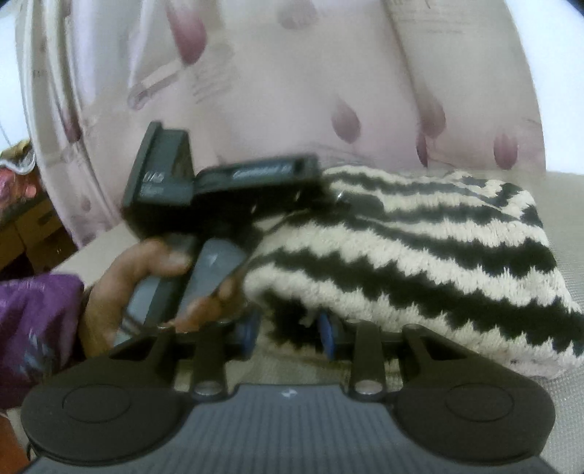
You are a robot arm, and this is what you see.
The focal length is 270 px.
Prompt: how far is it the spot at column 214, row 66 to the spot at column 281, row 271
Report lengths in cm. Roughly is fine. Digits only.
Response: 46

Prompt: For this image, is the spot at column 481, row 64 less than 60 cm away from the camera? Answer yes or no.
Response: Yes

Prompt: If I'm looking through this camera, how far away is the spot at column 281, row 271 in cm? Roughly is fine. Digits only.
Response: 15

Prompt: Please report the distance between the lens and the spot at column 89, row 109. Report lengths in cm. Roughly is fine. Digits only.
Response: 55

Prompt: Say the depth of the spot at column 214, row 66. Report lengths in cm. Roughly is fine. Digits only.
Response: 42

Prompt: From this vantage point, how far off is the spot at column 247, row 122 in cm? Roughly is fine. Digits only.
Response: 50

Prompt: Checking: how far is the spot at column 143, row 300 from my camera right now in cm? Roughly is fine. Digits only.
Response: 17

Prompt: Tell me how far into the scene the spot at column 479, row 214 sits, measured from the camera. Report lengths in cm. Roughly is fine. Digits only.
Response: 14

